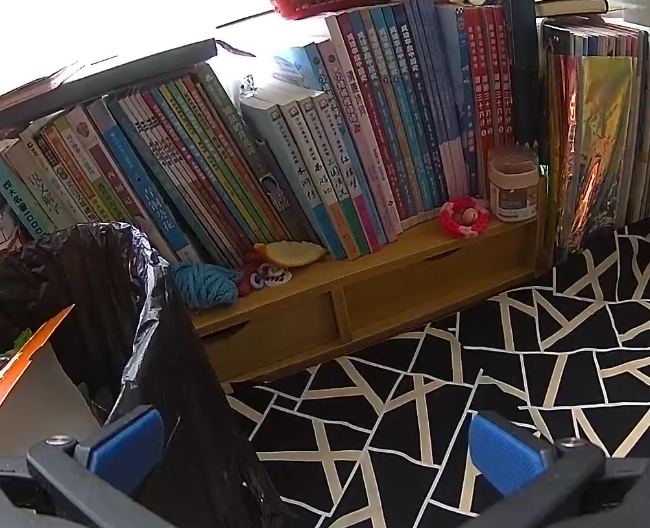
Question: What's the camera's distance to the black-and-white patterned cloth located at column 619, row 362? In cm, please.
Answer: About 39.8 centimetres.

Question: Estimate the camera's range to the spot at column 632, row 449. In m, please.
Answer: About 0.321 metres.

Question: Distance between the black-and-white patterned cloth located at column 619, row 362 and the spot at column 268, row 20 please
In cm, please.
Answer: About 47.0 centimetres.

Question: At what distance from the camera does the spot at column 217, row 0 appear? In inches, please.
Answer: About 19.0 inches.

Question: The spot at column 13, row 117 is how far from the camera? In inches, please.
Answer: About 13.1 inches.

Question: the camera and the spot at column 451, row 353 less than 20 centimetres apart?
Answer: Nope.

